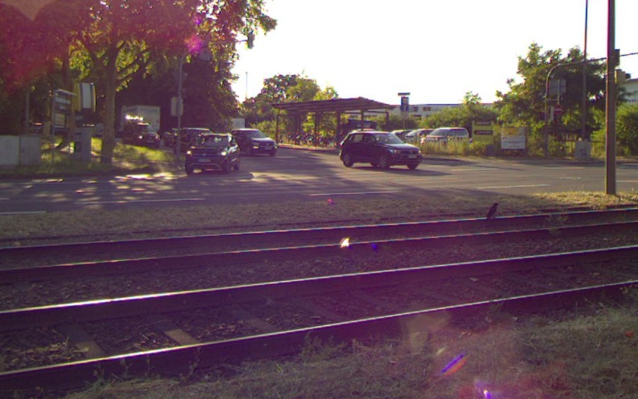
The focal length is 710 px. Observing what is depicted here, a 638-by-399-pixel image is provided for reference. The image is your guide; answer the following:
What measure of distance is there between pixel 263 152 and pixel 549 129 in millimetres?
20465

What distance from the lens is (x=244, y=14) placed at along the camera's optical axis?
149 feet

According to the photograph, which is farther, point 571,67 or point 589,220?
point 571,67

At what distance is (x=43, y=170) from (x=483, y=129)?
1089 inches

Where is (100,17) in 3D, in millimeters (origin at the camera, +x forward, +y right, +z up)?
(44950, -14262, 11361)

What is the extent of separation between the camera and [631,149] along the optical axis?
48.6m

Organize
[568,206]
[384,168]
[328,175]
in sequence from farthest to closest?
[384,168] → [328,175] → [568,206]

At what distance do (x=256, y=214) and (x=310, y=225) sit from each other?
49.9 inches

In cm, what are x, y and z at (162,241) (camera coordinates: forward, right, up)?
(981, -217, -55)

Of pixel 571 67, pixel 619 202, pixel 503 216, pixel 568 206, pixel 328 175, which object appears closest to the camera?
pixel 503 216

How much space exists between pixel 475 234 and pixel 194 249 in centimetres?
422

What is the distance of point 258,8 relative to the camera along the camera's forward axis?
4543 cm

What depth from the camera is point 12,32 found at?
2895 cm

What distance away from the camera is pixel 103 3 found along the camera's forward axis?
3647 centimetres

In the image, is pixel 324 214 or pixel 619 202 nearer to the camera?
pixel 324 214

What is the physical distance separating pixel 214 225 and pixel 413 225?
340cm

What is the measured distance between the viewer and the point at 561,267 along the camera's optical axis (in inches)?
343

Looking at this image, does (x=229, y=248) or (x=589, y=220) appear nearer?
(x=229, y=248)

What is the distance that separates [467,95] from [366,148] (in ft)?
131

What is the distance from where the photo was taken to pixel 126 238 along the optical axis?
9489 millimetres

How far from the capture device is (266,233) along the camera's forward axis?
1069 centimetres

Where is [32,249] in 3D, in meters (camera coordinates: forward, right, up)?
(8.81, -3.59, -0.59)

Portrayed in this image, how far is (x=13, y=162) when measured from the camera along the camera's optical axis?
1034 inches
